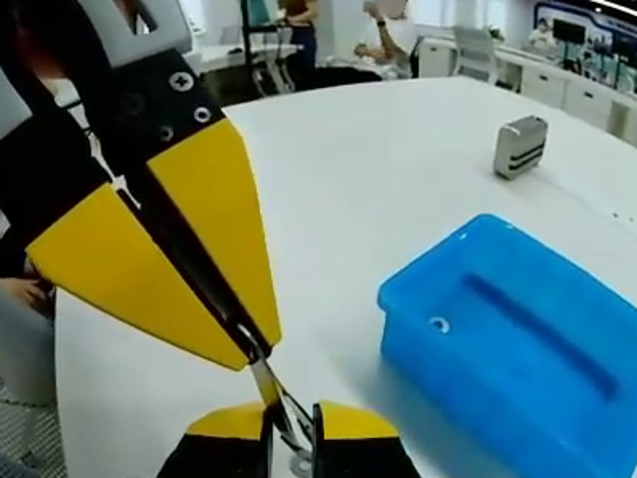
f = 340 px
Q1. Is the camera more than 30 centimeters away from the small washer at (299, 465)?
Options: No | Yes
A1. No

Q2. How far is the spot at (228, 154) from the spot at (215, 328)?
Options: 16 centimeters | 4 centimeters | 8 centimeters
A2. 4 centimeters

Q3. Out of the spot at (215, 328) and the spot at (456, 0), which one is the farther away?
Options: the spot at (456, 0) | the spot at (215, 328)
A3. the spot at (456, 0)

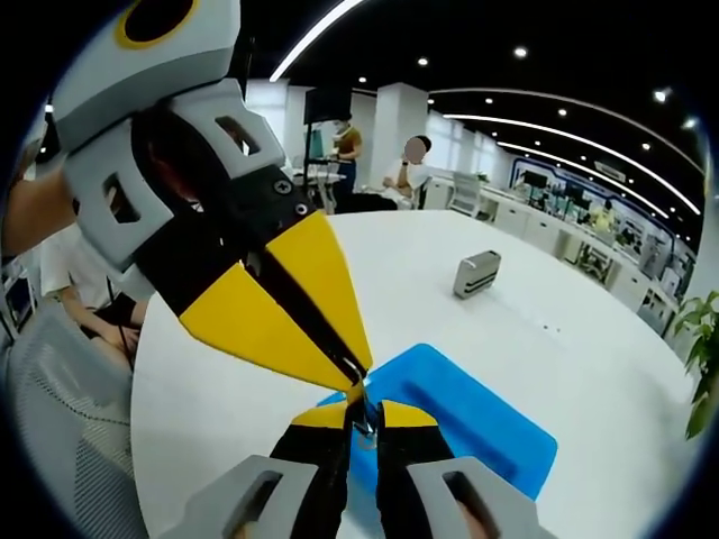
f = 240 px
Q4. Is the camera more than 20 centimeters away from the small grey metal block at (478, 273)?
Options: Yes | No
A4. Yes

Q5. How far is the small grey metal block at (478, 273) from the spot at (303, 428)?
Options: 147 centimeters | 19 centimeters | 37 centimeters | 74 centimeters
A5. 37 centimeters

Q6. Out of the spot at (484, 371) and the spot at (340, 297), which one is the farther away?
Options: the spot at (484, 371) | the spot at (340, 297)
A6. the spot at (484, 371)

